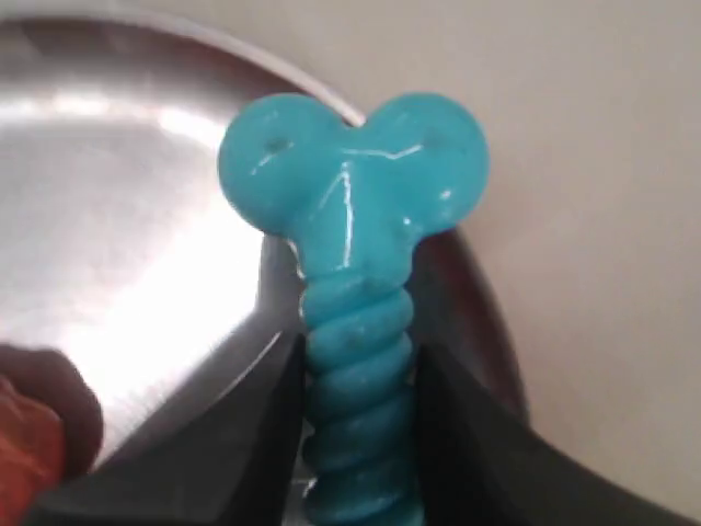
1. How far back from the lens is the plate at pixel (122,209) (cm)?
16.1 centimeters
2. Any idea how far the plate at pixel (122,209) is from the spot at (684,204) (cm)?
18.8 centimeters
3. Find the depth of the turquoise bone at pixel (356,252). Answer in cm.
10.4 centimeters
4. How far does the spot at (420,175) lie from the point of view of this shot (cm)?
10.6 centimeters
